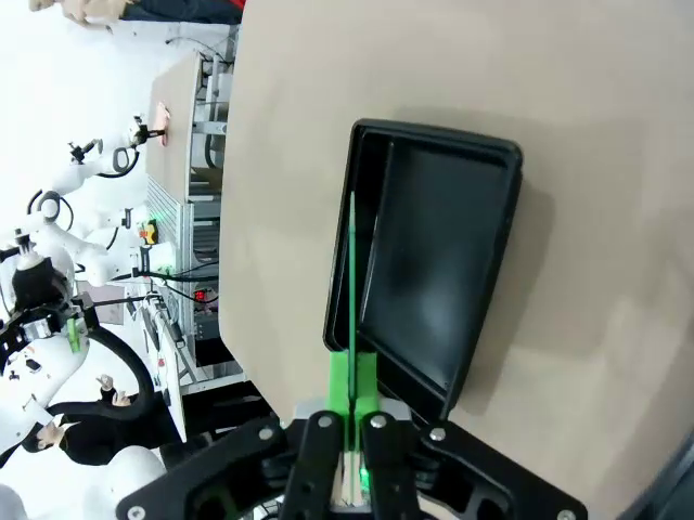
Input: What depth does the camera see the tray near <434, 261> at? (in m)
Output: It's 0.261 meters away.
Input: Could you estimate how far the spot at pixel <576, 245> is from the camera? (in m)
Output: Close to 0.181 meters.
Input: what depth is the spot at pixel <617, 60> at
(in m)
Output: Roughly 0.142 meters.
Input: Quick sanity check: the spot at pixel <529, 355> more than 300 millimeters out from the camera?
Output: no
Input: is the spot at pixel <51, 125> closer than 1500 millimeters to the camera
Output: no
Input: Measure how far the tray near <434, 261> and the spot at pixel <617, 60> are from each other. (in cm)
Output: Just about 17.5 centimeters.
